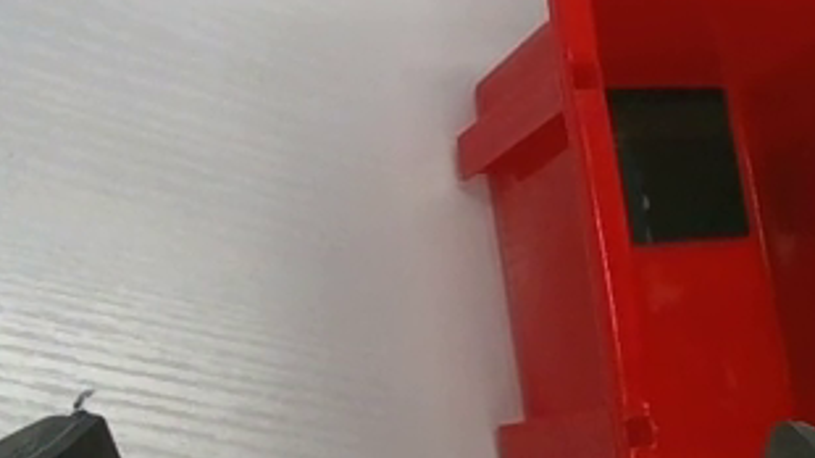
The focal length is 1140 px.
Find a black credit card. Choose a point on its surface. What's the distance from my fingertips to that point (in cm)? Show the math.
Where the fingertips would meet: pixel (434, 440), depth ≈ 14.9 cm
Black credit card: pixel (676, 164), depth ≈ 38.3 cm
Ahead = object depth - fingertip depth = 38.3 - 14.9 = 23.4 cm
Right of the fingertips ≈ 7.4 cm
Down from the fingertips ≈ -6.6 cm
Distance = sqrt(ahead^2 + right^2 + down^2) = sqrt(23.4^2 + 7.4^2 + (-6.6)^2) = 25.4 cm
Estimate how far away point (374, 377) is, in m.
0.33
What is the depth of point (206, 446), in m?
0.31
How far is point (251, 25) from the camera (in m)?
0.34
